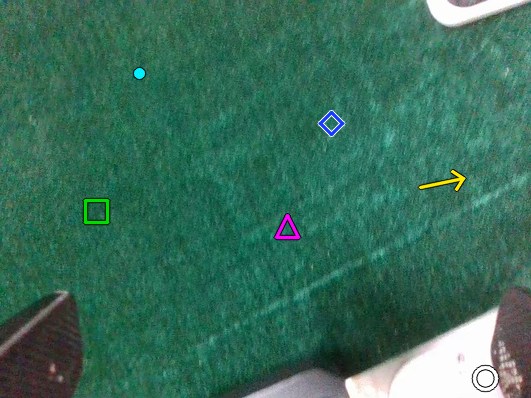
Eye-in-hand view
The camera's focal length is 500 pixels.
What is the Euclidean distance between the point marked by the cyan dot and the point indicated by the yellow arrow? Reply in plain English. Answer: My estimate is 212mm.
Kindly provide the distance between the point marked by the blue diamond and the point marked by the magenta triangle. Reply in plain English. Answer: I'd say 70mm.
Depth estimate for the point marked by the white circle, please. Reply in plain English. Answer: Somewhere near 303mm.
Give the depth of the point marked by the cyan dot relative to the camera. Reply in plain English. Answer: Maybe 317mm.
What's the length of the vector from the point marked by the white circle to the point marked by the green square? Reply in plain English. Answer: The distance is about 256mm.
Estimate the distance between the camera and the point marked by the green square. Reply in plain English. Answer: 314mm from the camera.
